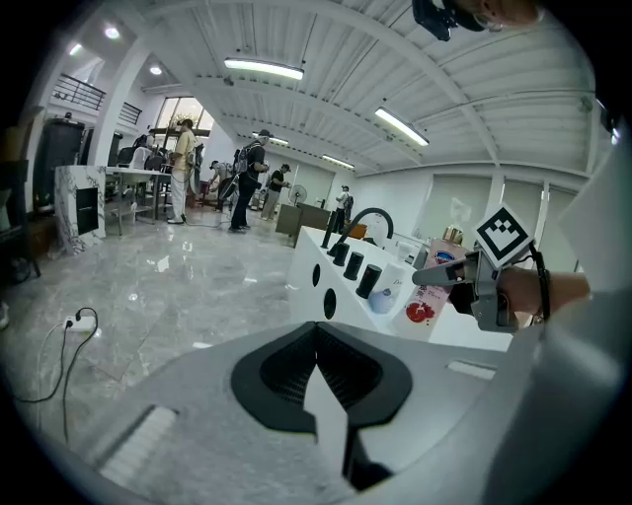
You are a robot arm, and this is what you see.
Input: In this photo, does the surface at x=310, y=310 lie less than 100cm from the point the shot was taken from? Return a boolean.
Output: True
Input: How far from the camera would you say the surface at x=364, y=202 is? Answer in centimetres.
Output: It's roughly 557.7cm from the lens.
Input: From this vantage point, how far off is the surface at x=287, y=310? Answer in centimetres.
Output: Around 106.7cm.
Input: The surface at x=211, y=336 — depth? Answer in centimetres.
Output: The surface at x=211, y=336 sits about 64.9cm away.
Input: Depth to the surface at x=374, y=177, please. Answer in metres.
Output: It's 5.223m away.
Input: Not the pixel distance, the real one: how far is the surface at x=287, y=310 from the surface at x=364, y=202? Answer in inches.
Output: ~217.4in
